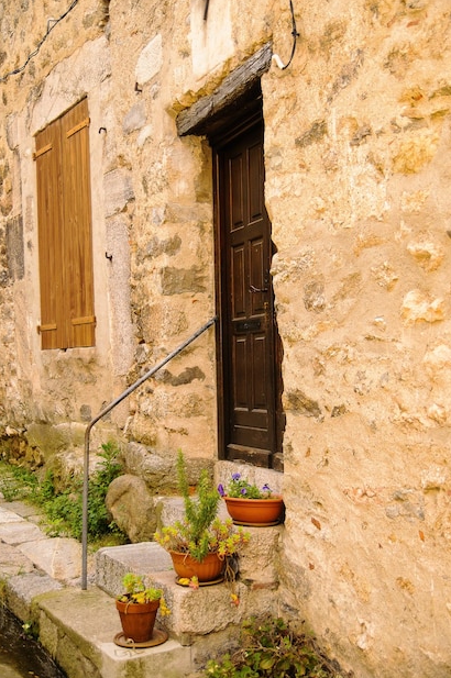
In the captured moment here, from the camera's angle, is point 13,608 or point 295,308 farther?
point 13,608

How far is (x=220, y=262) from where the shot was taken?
15.4 ft

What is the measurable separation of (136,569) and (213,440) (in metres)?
1.12

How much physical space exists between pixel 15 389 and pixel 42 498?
183cm

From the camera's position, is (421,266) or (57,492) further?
(57,492)

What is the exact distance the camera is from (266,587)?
11.6 feet

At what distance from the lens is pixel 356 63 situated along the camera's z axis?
9.72 ft

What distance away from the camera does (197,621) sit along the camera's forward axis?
3360mm

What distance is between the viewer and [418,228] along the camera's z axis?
2689mm

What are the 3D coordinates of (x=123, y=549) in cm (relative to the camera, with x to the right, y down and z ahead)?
(-54, 112, 421)

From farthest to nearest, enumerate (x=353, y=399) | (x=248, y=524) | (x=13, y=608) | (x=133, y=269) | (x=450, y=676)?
(x=133, y=269), (x=13, y=608), (x=248, y=524), (x=353, y=399), (x=450, y=676)

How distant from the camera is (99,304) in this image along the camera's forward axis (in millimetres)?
5738

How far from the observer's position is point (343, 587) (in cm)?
309

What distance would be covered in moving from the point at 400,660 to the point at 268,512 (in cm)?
97

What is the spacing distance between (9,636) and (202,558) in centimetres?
132

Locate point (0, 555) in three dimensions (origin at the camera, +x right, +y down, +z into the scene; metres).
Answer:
(-1.39, 1.34, 4.90)

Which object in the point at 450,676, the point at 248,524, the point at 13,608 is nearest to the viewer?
the point at 450,676

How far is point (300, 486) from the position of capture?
338cm

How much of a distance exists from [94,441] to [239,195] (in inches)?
91.2

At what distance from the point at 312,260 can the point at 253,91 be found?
3.86 ft

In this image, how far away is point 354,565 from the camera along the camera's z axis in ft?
9.90

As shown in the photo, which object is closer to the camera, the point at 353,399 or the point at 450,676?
the point at 450,676

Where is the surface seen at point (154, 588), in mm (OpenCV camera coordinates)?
(-311, 1096, 3470)
